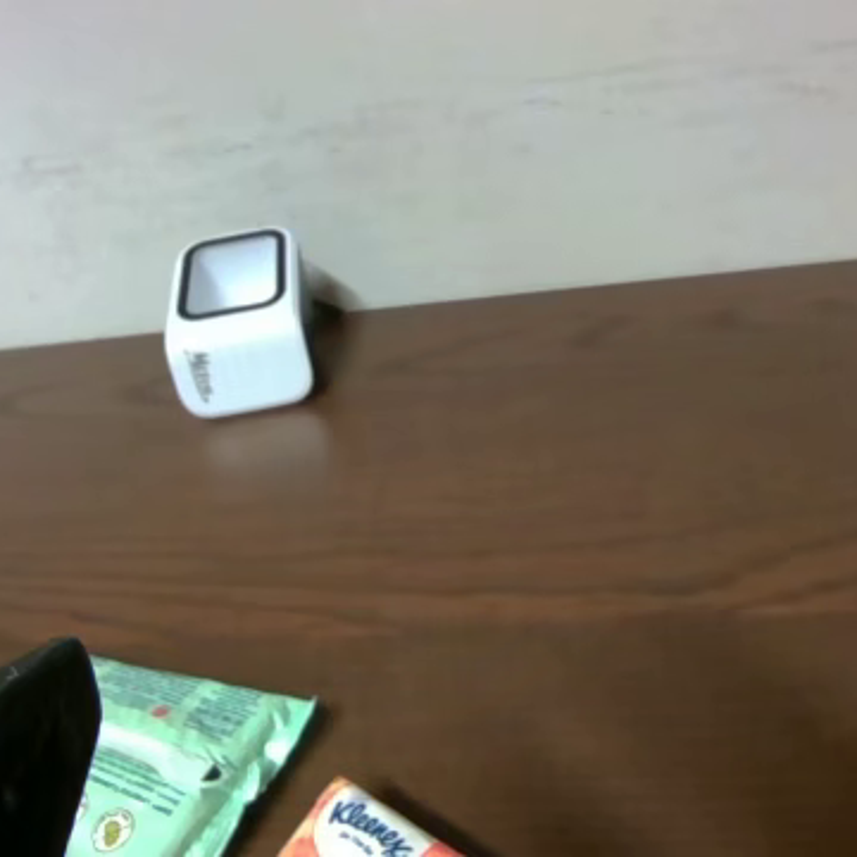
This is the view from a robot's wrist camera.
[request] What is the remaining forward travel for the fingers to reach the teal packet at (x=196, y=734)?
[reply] About 4.9 in along the axis.
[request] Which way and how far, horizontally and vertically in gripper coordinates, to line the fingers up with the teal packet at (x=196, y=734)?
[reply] It's 3.8 in to the left and 5.3 in down in the gripper's frame.
